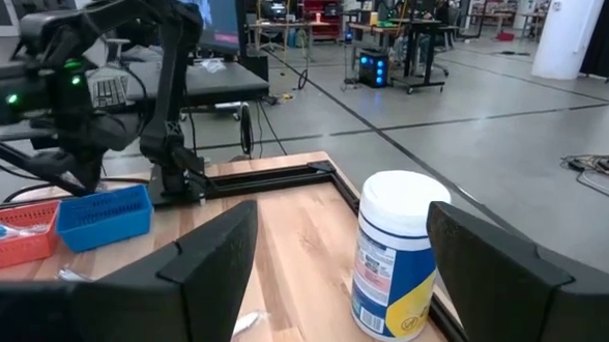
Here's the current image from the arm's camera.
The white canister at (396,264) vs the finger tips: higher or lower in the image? lower
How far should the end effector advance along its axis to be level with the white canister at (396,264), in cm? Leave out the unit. 22.8
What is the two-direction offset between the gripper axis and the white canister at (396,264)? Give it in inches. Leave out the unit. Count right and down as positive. (3.5, 7.9)
